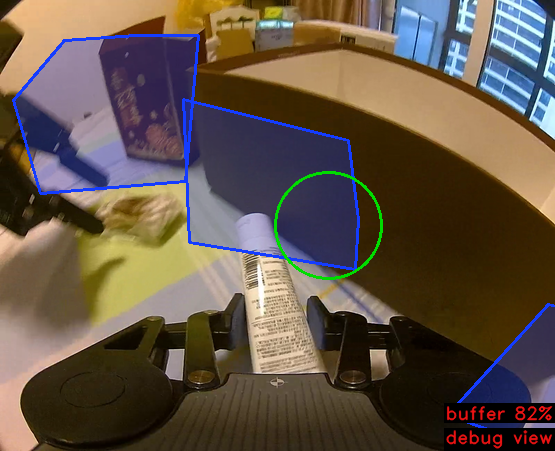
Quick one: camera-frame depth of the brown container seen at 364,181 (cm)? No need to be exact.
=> 11
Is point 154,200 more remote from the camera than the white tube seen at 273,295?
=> yes
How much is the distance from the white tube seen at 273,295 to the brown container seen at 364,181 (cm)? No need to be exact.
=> 7
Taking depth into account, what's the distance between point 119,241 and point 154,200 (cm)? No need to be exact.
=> 4
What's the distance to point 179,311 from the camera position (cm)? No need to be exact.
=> 14
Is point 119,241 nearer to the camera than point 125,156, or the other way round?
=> point 119,241
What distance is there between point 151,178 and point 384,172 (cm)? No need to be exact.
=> 21
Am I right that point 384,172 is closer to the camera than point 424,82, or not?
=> yes
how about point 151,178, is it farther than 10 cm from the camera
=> yes
